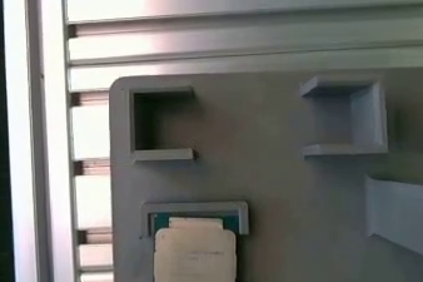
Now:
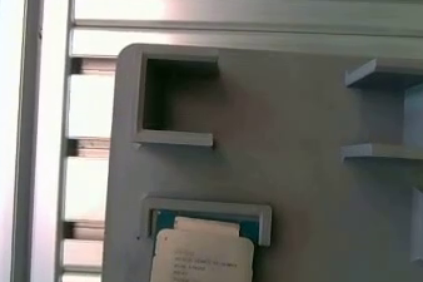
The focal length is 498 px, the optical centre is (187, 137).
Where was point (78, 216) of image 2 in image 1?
[89, 224]
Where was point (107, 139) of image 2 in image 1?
[107, 159]
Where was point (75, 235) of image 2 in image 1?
[88, 240]
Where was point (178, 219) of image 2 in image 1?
[172, 220]
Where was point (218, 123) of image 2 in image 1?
[199, 137]
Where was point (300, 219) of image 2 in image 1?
[274, 210]
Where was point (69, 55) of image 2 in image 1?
[69, 91]
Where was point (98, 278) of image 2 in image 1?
[111, 275]
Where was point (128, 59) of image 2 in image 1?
[117, 95]
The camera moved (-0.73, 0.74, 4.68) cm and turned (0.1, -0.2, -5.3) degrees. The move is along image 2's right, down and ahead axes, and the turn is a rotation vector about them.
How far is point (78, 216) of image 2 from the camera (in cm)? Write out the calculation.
Match in image 1: (89, 224)
Lens distortion: small
With the camera's turn undone = (89, 224) rotated by (-0.1, 0.2, 5.3) degrees = (83, 215)
Shift in x = 83 - 78 = 5 px, too small to triangulate
Depth ~ 24.1 cm
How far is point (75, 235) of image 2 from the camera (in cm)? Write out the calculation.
Match in image 1: (88, 240)
Lens distortion: small
With the camera's turn undone = (88, 240) rotated by (-0.1, 0.2, 5.3) degrees = (81, 231)
Shift in x = 81 - 75 = 6 px, too small to triangulate
Depth ~ 24.2 cm
